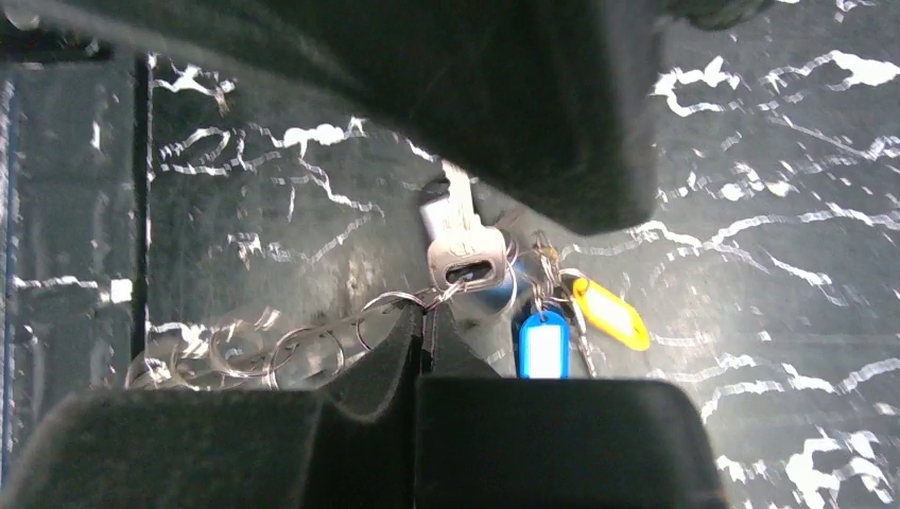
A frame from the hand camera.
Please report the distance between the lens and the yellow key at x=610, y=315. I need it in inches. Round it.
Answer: 8 inches
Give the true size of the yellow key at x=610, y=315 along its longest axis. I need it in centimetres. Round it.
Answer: 4 centimetres
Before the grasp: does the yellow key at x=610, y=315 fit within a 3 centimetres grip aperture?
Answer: yes
